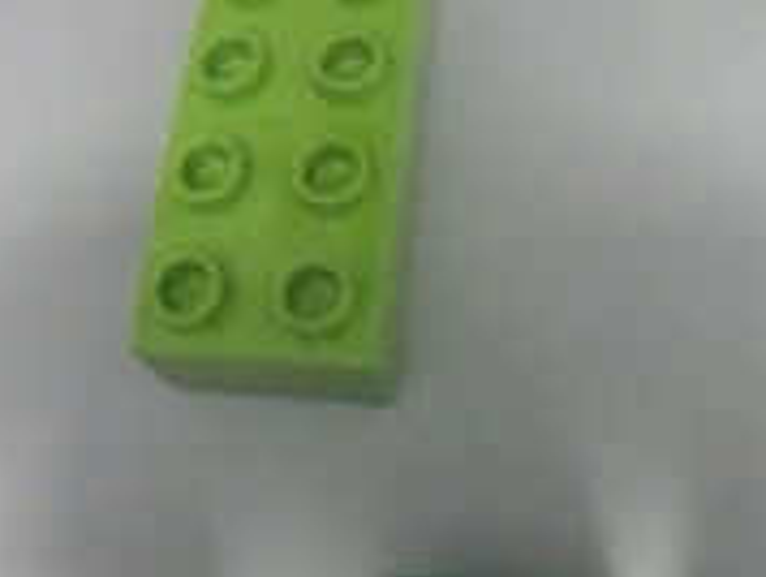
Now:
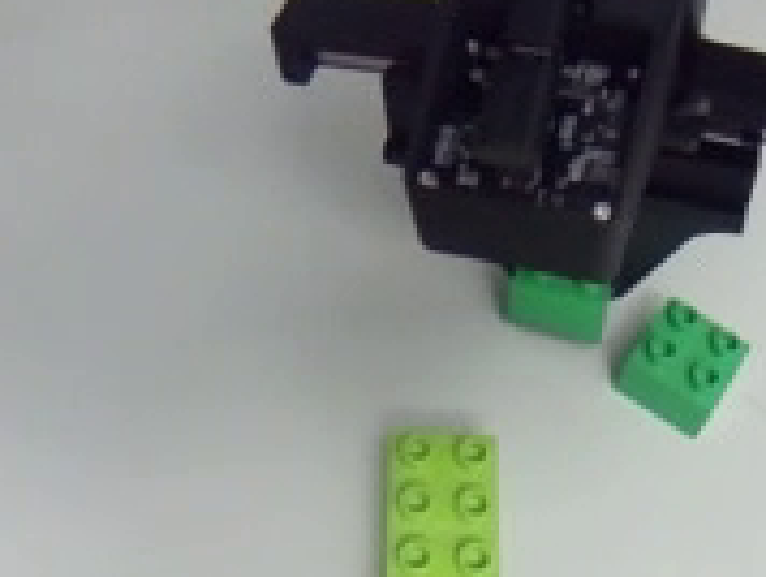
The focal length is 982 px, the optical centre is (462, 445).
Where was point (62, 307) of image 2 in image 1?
out of view
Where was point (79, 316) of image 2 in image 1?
out of view
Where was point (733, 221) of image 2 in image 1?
out of view
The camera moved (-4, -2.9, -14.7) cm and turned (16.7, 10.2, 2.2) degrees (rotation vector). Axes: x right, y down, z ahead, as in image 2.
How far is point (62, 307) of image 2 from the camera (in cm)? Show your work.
Match in image 1: out of view, so can't triangulate
Estimated depth ≈ 31.0 cm
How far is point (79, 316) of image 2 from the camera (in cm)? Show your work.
Match in image 1: out of view, so can't triangulate
Estimated depth ≈ 30.9 cm
